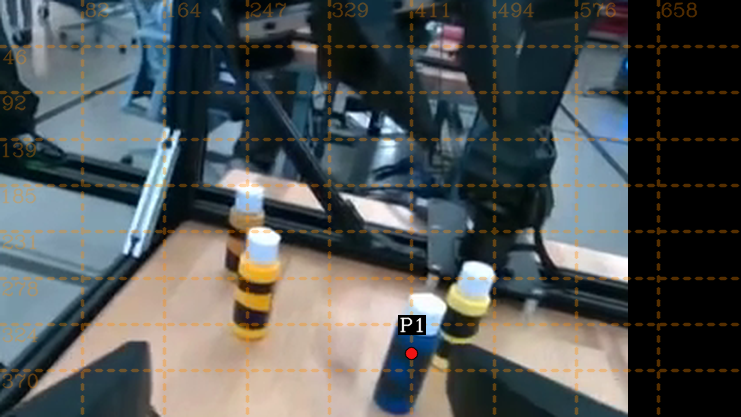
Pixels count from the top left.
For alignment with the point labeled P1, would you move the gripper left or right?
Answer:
right
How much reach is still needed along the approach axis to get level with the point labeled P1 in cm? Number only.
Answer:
28.0
